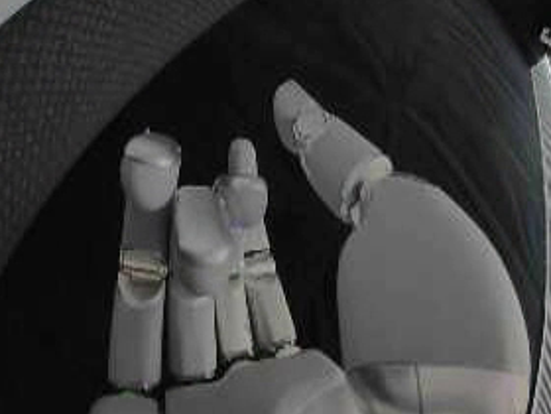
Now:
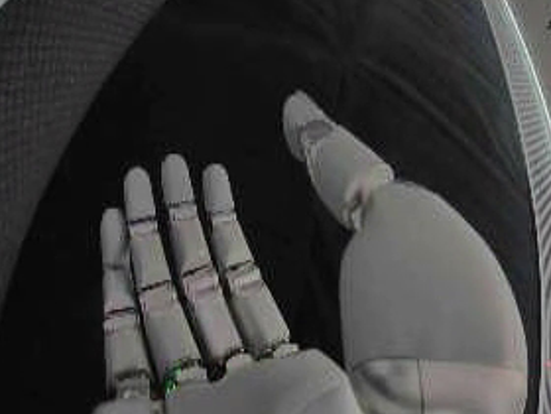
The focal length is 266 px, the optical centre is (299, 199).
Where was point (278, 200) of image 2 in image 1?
[305, 219]
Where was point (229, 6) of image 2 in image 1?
[295, 21]
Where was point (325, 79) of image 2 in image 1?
[372, 120]
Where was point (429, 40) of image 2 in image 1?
[476, 112]
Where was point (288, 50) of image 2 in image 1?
[342, 81]
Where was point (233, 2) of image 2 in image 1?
[299, 19]
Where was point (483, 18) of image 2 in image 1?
[531, 105]
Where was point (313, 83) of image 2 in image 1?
[360, 120]
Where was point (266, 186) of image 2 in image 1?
[297, 202]
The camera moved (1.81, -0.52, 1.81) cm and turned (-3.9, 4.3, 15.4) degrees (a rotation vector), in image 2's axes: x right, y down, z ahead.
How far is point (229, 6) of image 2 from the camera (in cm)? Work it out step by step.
Same point in image 1: (295, 21)
Lens distortion: too large to triangulate
Depth by eye ≈ 69.4 cm
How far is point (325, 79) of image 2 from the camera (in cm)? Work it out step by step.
Same point in image 1: (372, 120)
Lens distortion: too large to triangulate
Depth by eye ≈ 72.3 cm
